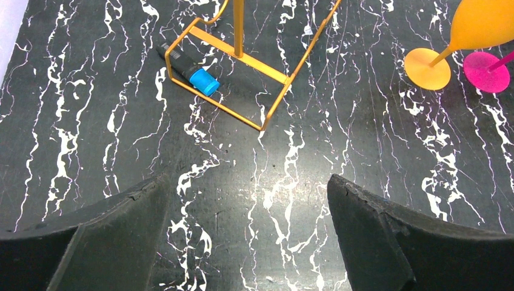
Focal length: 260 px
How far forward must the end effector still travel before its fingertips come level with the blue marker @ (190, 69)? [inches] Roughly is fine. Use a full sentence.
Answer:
The along-axis distance from the fingertips to the blue marker @ (190, 69) works out to 9 inches.
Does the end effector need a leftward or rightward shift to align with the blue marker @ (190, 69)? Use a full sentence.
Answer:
Horizontally, the blue marker @ (190, 69) is offset from the gripper to the left.
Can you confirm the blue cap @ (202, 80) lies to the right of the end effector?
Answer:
No.
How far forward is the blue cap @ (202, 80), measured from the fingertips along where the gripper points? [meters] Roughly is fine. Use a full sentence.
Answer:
Along where the gripper points, the separation between its tips and the blue cap @ (202, 80) is 0.21 meters.
